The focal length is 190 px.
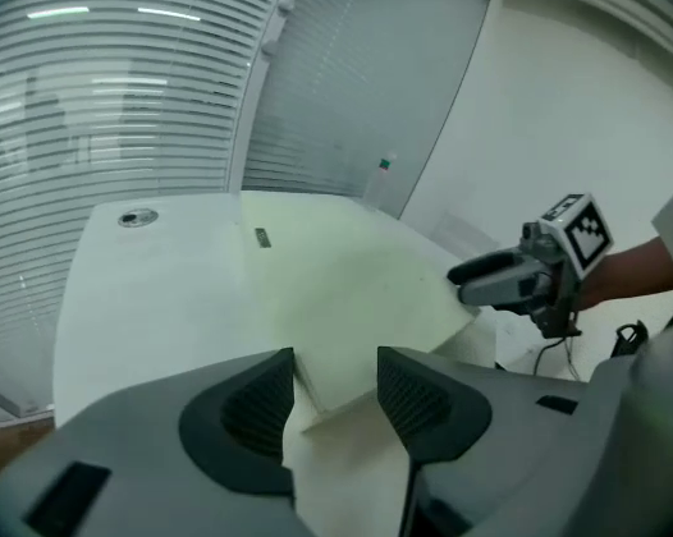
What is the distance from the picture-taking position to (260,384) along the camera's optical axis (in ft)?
0.21

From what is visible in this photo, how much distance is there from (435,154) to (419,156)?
179mm

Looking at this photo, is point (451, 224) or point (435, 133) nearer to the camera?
point (435, 133)

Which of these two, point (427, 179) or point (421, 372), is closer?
point (421, 372)

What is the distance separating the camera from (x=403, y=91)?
20.05 inches

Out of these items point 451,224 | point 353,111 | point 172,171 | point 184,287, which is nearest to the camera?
point 184,287

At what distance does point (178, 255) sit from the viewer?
200 millimetres

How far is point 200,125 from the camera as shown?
276 mm

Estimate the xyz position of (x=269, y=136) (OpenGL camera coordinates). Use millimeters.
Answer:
(-161, 320, -392)

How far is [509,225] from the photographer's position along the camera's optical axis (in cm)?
81.8

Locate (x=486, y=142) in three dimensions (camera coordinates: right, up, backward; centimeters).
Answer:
(80.7, 66.3, -75.9)

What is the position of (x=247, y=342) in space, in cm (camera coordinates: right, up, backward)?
(-7.9, -6.7, -15.8)

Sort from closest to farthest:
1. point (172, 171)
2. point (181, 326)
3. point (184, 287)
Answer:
point (181, 326)
point (184, 287)
point (172, 171)

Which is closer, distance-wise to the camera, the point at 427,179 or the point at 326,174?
the point at 326,174

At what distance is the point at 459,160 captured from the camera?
34.54 inches

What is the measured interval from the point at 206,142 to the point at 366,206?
50.4 cm

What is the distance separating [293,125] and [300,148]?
0.224 ft

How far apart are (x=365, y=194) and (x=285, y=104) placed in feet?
1.23

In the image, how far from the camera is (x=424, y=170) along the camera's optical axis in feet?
3.33

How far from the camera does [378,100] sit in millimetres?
489

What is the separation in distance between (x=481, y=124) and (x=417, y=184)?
0.51 m

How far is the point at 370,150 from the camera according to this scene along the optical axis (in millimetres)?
634

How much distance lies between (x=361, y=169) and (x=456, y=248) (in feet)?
2.42
